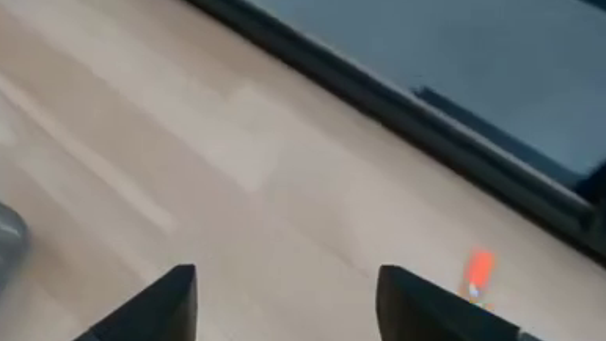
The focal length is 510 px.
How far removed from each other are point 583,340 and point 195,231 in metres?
0.250

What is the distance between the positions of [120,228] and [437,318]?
11.51 inches

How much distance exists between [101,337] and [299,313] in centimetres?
25.6

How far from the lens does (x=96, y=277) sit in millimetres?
318

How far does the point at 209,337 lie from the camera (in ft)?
0.999

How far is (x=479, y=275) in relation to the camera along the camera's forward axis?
13.19 inches

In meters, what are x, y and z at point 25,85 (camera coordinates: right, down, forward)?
(-0.221, -0.068, 0.387)

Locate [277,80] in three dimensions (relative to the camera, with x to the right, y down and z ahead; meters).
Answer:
(-0.021, -0.069, 0.400)

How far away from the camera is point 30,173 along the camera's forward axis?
350 millimetres

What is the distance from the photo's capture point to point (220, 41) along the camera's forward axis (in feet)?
1.365

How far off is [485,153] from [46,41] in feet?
1.155

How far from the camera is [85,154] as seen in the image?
360mm

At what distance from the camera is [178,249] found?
1.084 feet

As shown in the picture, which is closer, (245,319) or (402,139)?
(245,319)

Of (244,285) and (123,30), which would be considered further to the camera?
(123,30)

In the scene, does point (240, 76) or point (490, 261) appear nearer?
point (490, 261)

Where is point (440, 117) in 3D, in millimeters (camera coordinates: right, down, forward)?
(95, -37, 375)

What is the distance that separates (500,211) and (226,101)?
0.209m

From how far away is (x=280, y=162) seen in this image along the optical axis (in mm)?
366

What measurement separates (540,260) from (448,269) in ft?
0.198

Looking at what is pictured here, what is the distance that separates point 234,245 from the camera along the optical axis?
33.4cm
